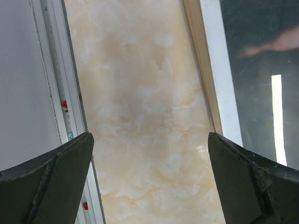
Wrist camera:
(1) In the photo, does the aluminium rail near (58,93) appear to the left of the hand?
Solution: yes
(2) For the next grasp on the thin tan strip near (198,56), shift left or shift right? Answer in a sentence.
Solution: The thin tan strip near (198,56) lies to the gripper's right.
(3) What is the depth value of the white margin near (224,70) in centimetres? Answer in a sentence.
Solution: The white margin near (224,70) is at a depth of 18.4 cm.
(4) Tell me how much farther the gripper must advance to line up with the thin tan strip near (198,56). (Unit: centimetres) Answer in a sentence.
Solution: In the pointing direction, the distance still to close between the jaws and the thin tan strip near (198,56) is 7.8 cm.
